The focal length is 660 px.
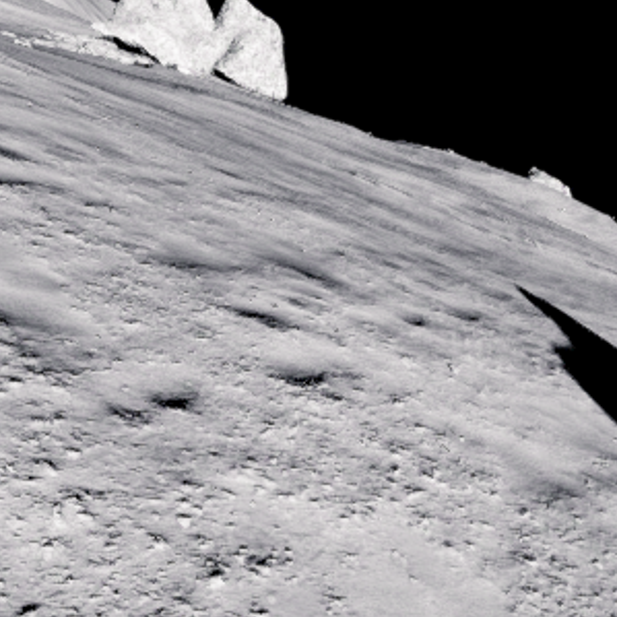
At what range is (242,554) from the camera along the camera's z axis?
11.0 feet

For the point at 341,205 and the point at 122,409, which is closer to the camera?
the point at 122,409

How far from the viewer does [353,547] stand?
3.71 meters

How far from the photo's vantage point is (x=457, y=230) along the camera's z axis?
16.3m

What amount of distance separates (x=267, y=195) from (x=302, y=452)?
744cm

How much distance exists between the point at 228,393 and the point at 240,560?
5.49 ft

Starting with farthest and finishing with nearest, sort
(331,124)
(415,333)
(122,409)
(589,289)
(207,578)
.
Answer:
(331,124) → (589,289) → (415,333) → (122,409) → (207,578)

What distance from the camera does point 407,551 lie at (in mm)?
3858

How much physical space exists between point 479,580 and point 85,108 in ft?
35.6

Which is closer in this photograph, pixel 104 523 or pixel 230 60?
pixel 104 523

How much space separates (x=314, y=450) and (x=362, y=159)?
1892 centimetres

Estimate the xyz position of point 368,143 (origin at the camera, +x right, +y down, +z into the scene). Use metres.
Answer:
(3.46, -9.36, 39.65)

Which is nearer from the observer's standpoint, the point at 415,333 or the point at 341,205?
the point at 415,333

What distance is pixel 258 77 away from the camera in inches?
2114

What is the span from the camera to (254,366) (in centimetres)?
537

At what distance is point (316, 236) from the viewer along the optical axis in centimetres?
997

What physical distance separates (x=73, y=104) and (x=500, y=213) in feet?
47.9

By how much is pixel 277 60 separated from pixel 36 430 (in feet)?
179

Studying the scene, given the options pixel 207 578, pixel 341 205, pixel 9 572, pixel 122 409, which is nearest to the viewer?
pixel 9 572

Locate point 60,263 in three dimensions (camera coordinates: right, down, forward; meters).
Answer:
(-2.16, -0.37, 5.83)

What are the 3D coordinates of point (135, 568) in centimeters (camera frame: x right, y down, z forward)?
(-83, 124, 302)

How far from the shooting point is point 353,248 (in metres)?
10.2

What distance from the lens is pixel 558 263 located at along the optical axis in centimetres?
1766
